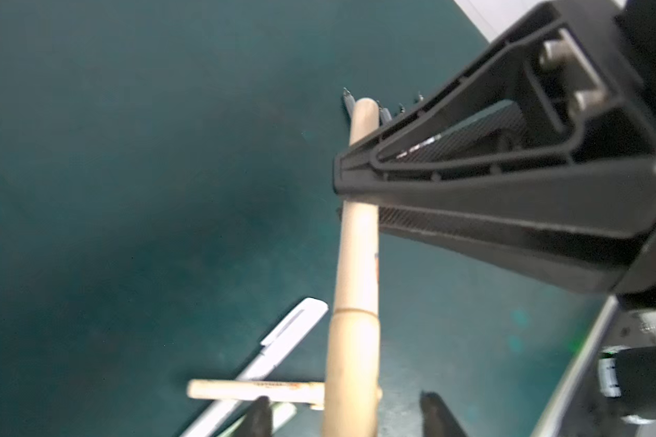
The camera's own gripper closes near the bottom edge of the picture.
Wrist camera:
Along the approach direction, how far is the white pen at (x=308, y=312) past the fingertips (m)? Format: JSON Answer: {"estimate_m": 0.15}
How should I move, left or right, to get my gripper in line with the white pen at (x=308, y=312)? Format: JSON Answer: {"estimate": "left"}
